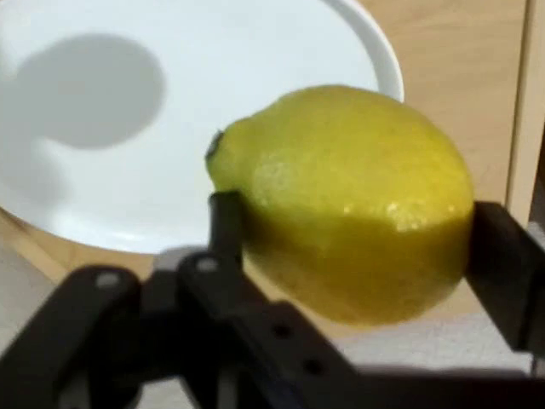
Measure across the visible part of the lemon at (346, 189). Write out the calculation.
Physical span ≈ 6.4 cm
Endpoints: (300, 90), (406, 318)
Apparent span = √((406 − 300)² + (318 − 90)²) = 251 px
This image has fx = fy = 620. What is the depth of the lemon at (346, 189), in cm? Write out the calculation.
Distance from the camera = focal length × physical span ÷ apparent span = 620 × 6.4 ÷ 251 = 15.8 cm
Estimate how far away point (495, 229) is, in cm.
14.8
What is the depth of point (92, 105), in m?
0.355
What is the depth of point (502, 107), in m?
0.384
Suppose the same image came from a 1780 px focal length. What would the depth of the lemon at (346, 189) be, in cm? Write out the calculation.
Distance from the camera = focal length × physical span ÷ apparent span = 1780 × 6.4 ÷ 251 = 45.4 cm
